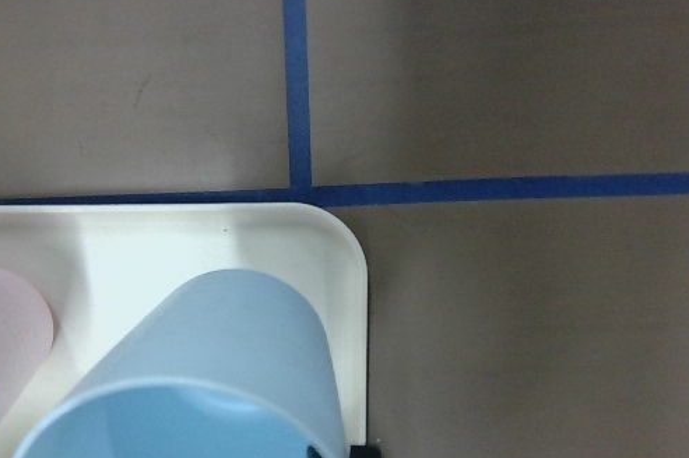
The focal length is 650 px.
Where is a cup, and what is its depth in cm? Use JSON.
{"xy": [179, 443], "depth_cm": 21.1}
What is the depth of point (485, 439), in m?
0.322
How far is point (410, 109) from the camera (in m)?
0.288
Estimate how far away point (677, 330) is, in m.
0.307
